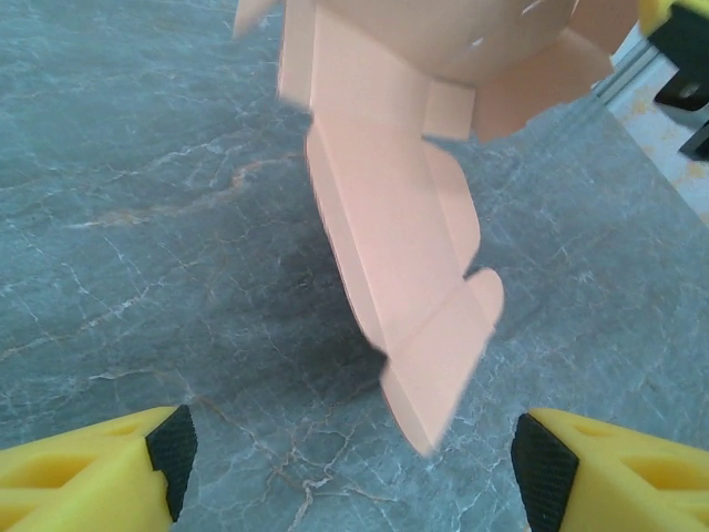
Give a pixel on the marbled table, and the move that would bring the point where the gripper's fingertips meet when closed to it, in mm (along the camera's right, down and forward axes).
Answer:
(133,222), offset (-114, -58, 134)

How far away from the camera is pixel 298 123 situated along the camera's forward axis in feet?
1.090

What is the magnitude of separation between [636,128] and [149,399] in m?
0.836

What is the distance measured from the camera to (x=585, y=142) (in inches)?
22.59

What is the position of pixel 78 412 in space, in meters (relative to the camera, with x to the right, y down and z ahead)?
(-0.107, 0.058, 0.171)

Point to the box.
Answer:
[400,277]

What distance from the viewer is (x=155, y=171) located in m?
0.252

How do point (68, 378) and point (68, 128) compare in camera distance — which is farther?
point (68, 128)

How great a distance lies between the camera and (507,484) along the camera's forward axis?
0.237 metres

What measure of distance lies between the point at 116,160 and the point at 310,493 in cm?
20.4

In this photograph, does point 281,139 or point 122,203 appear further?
point 281,139

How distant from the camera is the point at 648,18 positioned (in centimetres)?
17.5

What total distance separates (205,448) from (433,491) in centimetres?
11.4

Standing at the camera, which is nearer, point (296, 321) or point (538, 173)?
point (296, 321)

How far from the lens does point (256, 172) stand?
0.286 meters

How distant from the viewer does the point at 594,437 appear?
0.246 ft

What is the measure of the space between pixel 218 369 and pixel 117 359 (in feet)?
0.142

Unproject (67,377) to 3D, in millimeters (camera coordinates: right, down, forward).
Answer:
(-115, 45, 176)

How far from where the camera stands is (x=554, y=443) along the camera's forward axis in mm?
76
